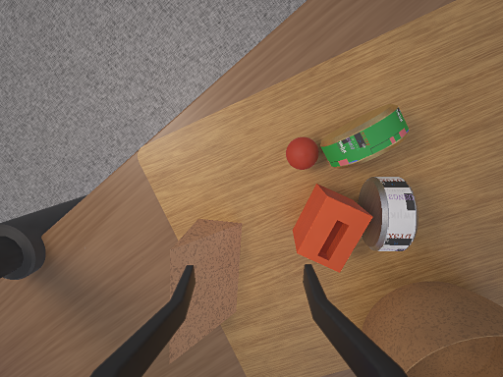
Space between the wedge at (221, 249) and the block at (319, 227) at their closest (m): 0.070
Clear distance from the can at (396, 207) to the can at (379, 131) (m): 0.030
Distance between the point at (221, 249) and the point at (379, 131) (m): 0.227
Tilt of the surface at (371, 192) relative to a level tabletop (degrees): 90
